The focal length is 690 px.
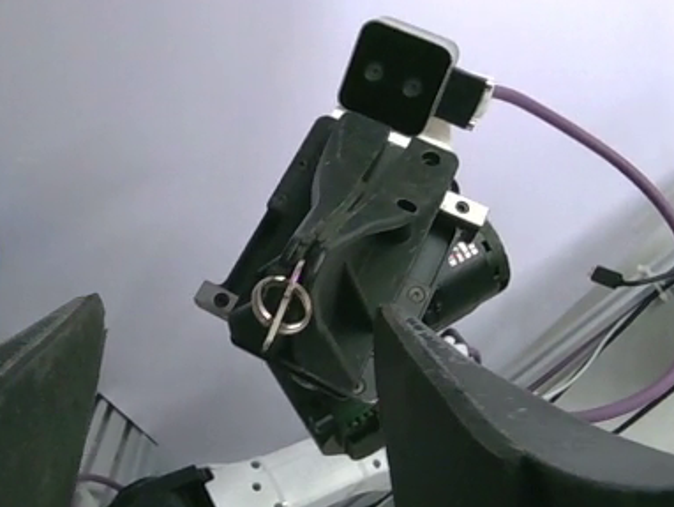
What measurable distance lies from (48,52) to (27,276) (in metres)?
0.236

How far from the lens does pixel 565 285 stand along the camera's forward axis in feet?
2.661

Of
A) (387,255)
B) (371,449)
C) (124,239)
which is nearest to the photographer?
(387,255)

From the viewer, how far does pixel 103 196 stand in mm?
697

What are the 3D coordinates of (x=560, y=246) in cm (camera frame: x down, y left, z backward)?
(-0.8, -24.6, -79.6)

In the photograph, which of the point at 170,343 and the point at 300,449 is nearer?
the point at 300,449

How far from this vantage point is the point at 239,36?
0.671m

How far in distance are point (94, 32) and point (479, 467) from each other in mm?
671

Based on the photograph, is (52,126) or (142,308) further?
(142,308)

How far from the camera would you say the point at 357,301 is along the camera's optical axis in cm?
23.1

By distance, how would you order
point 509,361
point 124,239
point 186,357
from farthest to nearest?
point 509,361, point 186,357, point 124,239

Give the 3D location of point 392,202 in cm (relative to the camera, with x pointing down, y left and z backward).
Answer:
(-1.8, -1.9, -24.3)

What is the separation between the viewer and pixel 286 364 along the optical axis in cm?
22.4

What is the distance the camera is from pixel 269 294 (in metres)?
0.185

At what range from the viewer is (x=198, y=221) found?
720 mm

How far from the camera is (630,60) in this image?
73.8 cm

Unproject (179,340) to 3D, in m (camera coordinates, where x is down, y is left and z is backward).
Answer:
(0.096, 0.176, -0.757)

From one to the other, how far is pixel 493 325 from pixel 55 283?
0.491 meters

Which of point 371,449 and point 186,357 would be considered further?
point 186,357

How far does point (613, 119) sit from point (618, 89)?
3.1 cm

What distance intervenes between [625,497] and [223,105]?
67.7cm

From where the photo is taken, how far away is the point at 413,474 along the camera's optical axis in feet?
0.343

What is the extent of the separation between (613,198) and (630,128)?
0.257 ft
